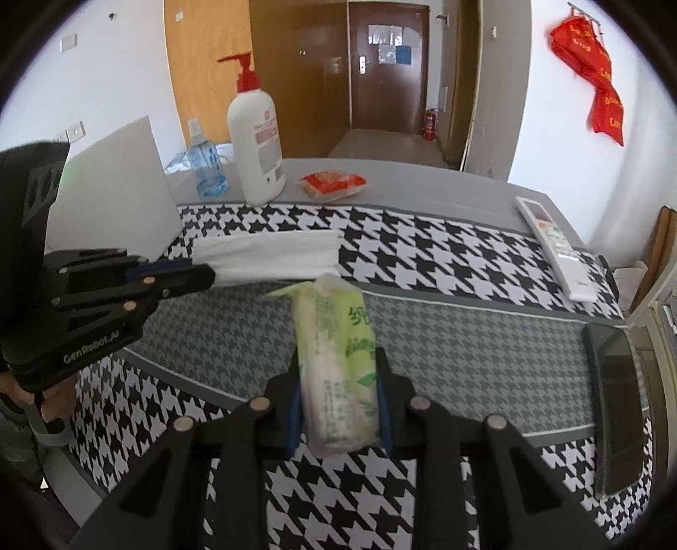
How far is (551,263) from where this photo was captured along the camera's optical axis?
216mm

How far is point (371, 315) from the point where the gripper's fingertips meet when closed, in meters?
0.069

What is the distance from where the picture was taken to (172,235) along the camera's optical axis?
269mm

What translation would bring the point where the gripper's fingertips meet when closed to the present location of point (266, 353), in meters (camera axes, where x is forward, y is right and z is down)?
(0.044, -0.052, 0.009)

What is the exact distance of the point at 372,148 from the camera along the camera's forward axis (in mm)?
2569

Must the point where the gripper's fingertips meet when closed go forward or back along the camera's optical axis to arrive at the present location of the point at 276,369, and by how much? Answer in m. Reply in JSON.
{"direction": "forward", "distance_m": 0.036}

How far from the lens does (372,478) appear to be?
0.115m

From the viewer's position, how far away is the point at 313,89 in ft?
5.438

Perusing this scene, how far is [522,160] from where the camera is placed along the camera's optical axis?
34.11 inches

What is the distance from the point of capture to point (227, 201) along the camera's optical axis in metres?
0.329

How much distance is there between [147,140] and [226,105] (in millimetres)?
1280

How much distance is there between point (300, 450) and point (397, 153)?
2874mm

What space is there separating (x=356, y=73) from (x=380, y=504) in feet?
12.624

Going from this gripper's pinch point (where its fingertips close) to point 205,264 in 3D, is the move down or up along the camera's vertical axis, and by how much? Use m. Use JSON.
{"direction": "up", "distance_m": 0.052}

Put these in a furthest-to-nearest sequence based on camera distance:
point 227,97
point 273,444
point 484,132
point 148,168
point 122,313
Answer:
point 484,132, point 227,97, point 148,168, point 122,313, point 273,444

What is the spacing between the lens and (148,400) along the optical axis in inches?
5.64

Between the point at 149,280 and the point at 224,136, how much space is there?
151.1 centimetres

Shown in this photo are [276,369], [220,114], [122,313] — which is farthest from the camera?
[220,114]

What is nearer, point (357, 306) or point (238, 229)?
point (357, 306)

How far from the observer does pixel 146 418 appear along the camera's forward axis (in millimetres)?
133

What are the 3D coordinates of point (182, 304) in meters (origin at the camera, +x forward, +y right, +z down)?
(0.206, -0.143, 0.015)

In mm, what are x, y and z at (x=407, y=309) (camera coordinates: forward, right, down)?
(194, 52, 16)

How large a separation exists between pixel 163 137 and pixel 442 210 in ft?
5.213

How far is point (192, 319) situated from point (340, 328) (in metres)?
0.156

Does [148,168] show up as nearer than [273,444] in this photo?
No

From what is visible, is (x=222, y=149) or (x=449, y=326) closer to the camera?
(x=449, y=326)

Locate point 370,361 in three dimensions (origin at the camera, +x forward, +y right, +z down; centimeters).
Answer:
(9.9, 1.3, 2.9)
